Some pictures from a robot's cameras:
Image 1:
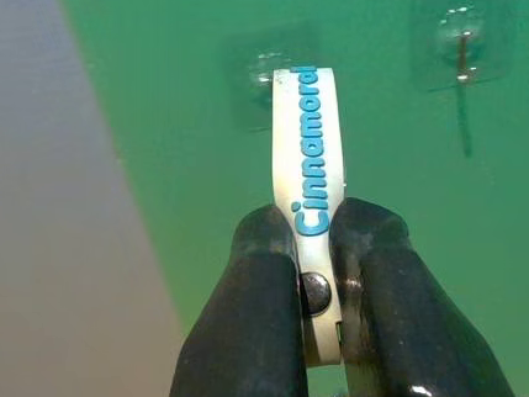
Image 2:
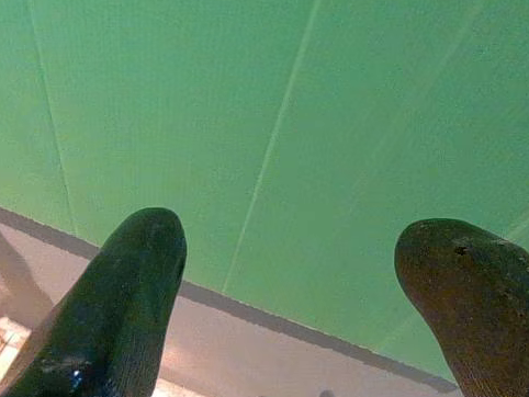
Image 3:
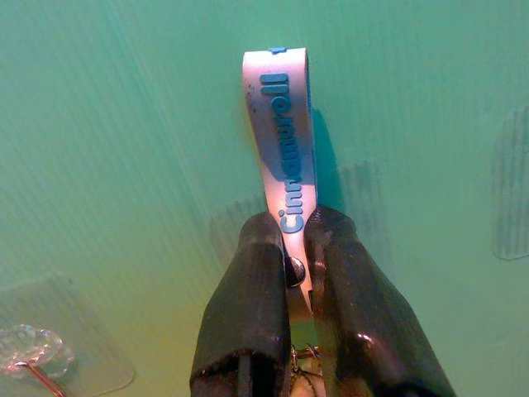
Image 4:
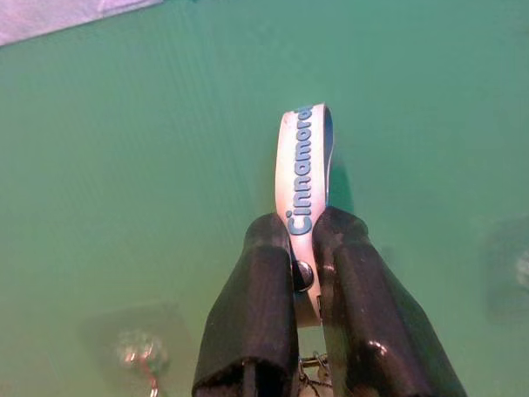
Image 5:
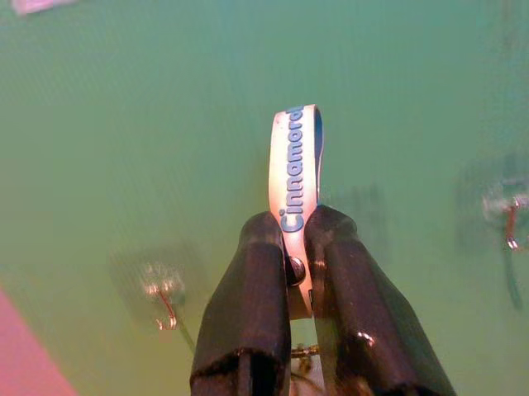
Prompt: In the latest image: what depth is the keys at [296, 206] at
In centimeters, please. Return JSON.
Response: {"value_cm": 9.7}

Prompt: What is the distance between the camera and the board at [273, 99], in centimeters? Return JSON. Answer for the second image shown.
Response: {"value_cm": 17.2}

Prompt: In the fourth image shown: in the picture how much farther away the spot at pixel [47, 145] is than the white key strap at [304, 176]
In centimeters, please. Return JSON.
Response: {"value_cm": 3.2}

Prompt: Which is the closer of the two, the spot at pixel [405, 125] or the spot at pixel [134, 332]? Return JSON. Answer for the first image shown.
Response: {"value": "spot at pixel [405, 125]"}

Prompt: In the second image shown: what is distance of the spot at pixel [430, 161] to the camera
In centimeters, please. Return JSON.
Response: {"value_cm": 16.9}

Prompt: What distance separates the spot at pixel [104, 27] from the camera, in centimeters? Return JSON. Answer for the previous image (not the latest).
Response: {"value_cm": 11.6}

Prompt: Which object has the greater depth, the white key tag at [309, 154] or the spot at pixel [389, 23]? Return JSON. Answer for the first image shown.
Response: {"value": "spot at pixel [389, 23]"}

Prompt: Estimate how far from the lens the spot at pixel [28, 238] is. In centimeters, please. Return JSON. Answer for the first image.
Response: {"value_cm": 31.6}

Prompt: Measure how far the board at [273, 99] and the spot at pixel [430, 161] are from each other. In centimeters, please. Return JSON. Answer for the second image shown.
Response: {"value_cm": 6.5}

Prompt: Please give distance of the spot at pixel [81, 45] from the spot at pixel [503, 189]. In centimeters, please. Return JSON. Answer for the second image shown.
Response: {"value_cm": 17.8}

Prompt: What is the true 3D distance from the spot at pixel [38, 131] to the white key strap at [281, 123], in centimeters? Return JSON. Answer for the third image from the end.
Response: {"value_cm": 5.7}

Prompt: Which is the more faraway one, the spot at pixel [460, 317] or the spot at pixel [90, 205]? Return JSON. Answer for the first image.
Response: {"value": "spot at pixel [90, 205]"}

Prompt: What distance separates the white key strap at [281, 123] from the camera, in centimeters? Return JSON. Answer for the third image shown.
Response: {"value_cm": 8.2}

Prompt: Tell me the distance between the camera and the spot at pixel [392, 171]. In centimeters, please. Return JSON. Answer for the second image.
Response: {"value_cm": 17.8}

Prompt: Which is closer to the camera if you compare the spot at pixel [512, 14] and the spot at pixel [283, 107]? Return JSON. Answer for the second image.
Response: {"value": "spot at pixel [512, 14]"}

